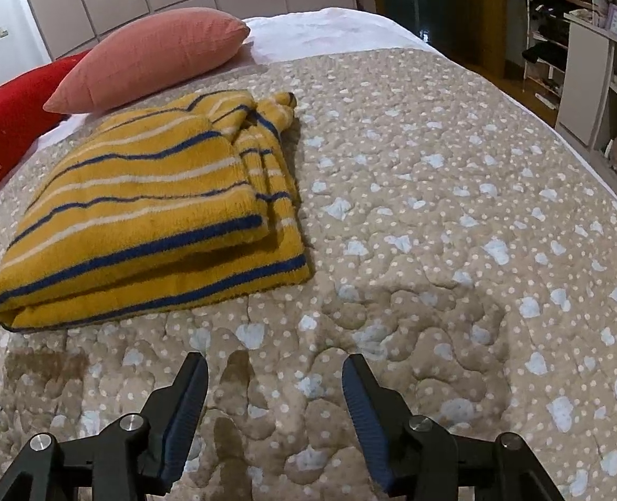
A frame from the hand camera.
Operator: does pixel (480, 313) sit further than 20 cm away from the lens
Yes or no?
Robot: no
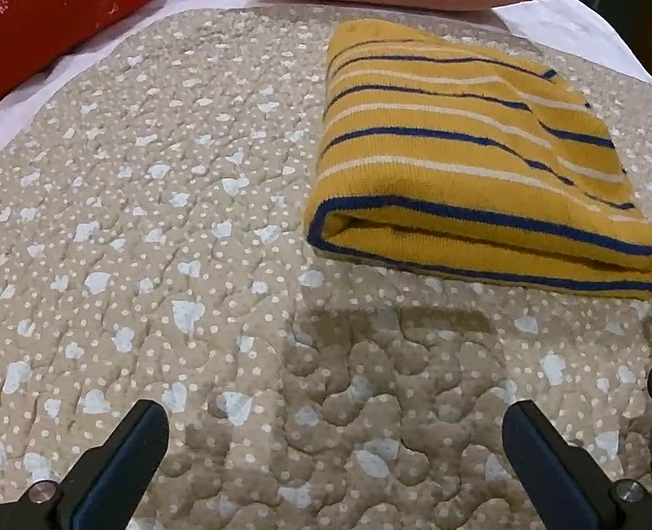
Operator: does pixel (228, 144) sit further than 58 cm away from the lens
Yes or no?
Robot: no
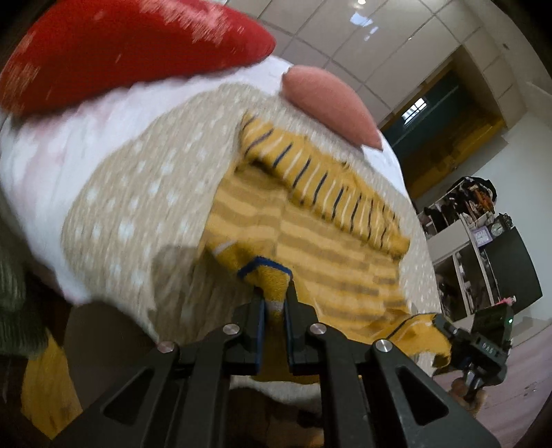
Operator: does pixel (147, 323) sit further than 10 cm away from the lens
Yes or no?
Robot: yes
